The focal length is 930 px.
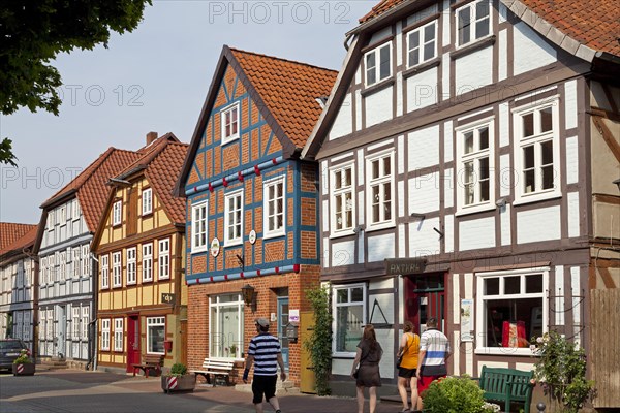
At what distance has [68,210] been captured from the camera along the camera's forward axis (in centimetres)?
4422

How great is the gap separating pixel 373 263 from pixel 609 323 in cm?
654

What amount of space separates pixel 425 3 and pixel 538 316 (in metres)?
6.85

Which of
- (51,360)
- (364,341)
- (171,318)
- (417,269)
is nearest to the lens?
(364,341)

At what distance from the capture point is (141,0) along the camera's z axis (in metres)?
11.1

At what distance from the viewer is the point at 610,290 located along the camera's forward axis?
14.4 metres

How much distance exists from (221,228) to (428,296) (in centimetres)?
910

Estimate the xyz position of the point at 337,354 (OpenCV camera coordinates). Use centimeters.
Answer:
(63, 339, 2136)

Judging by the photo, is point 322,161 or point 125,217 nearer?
point 322,161

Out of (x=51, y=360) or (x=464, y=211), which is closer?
(x=464, y=211)

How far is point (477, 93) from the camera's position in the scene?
679 inches

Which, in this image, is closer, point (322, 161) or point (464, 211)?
point (464, 211)

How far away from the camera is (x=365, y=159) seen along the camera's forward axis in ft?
67.2

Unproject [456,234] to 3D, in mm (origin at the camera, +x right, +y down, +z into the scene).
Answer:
(2759, 536, 17609)

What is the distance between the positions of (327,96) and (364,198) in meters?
5.74

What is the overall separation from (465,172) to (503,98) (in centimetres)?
169

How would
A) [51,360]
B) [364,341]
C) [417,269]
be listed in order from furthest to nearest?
[51,360] > [417,269] > [364,341]

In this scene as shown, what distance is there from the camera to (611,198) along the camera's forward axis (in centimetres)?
1497

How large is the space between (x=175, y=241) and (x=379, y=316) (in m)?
13.2

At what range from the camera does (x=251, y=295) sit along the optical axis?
957 inches

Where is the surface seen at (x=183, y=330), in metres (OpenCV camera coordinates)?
(-4.17, 4.10, 30.75)

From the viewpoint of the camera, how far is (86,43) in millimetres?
11227

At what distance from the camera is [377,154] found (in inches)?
788
